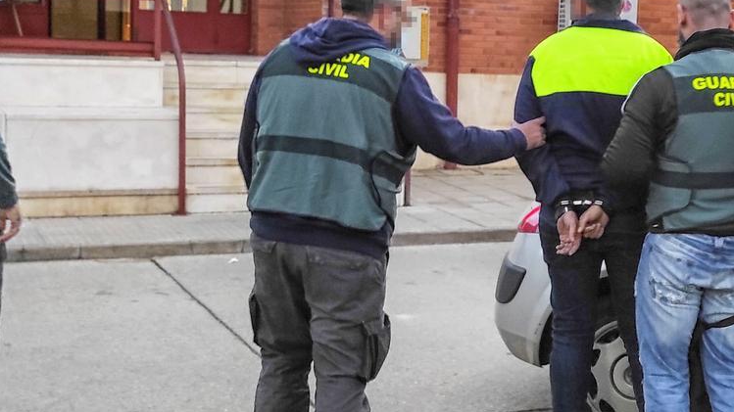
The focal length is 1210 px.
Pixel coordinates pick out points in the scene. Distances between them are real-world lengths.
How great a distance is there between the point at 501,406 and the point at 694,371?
1.27 metres

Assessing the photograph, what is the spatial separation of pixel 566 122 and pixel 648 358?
0.85m

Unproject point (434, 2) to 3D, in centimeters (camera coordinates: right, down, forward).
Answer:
(81, -245, 1457)

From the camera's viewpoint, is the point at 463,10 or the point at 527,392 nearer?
the point at 527,392

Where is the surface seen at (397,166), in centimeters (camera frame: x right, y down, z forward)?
(10, -13, 400)

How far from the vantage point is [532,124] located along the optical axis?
4.18 m

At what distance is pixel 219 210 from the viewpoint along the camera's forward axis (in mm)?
11006

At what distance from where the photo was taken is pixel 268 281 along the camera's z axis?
400cm

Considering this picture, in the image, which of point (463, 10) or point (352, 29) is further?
point (463, 10)

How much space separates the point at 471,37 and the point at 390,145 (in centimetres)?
1103

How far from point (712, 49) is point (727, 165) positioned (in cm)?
39

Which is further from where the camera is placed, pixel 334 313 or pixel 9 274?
pixel 9 274

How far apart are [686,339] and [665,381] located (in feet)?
0.54

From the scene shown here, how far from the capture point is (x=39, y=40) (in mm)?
11102

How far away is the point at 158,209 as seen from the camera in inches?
426

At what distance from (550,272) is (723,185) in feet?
2.35

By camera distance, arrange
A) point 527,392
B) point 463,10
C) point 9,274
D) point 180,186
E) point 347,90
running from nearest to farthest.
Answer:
point 347,90
point 527,392
point 9,274
point 180,186
point 463,10

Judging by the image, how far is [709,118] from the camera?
12.9ft

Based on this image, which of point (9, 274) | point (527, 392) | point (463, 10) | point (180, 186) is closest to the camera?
point (527, 392)

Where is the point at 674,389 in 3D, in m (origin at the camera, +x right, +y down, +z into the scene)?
(1.02, 0.61, 4.03)

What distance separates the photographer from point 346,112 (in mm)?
3866

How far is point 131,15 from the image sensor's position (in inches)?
577

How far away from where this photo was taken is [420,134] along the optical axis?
394 centimetres
